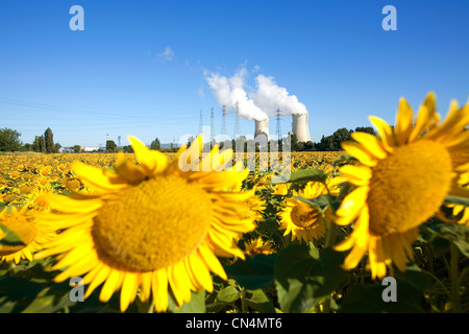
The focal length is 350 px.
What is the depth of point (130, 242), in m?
0.384
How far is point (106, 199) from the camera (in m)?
0.411
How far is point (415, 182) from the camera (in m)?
0.370
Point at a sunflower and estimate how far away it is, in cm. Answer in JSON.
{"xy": [152, 225], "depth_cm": 38.4}
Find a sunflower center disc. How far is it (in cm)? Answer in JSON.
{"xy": [153, 223], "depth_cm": 38.5}
